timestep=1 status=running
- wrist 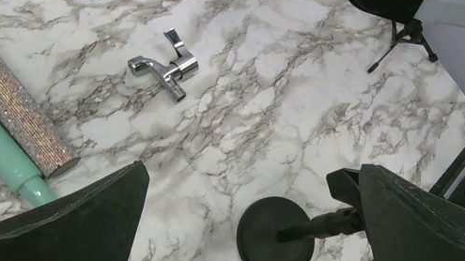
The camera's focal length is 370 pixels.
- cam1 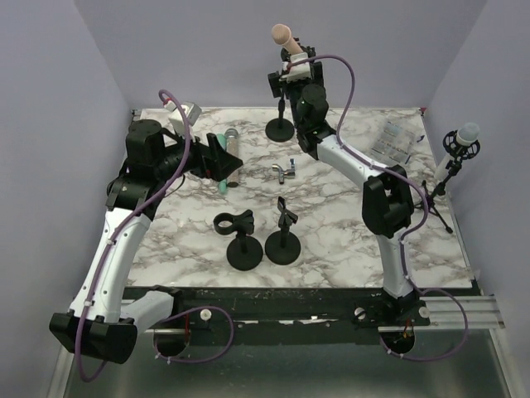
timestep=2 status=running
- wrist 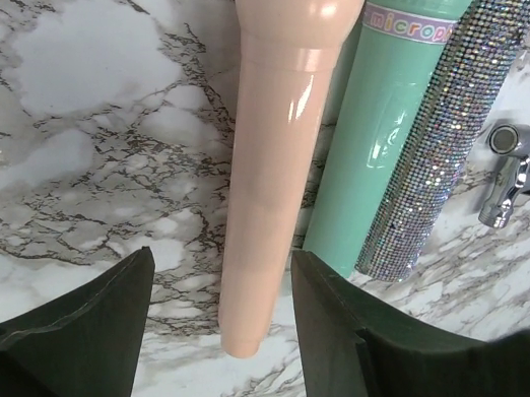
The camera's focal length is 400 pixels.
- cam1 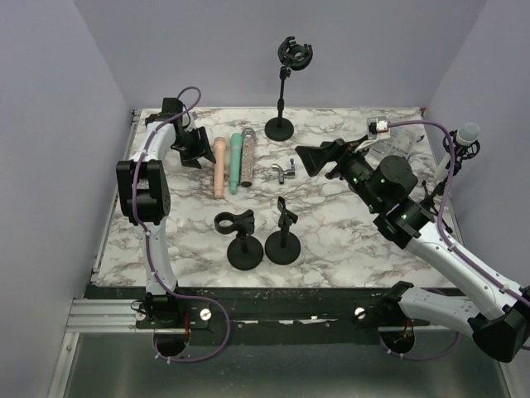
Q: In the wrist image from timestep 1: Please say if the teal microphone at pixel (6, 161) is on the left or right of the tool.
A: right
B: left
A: B
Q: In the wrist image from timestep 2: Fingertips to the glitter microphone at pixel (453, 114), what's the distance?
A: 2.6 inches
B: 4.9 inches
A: B
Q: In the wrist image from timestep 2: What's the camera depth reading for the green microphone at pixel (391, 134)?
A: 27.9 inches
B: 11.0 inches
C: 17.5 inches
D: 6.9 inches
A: D
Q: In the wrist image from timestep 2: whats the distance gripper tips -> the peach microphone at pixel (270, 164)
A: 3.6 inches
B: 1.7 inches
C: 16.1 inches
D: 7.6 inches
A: B
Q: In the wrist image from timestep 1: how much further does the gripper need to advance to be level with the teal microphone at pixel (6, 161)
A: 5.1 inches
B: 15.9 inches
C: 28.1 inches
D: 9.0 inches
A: A
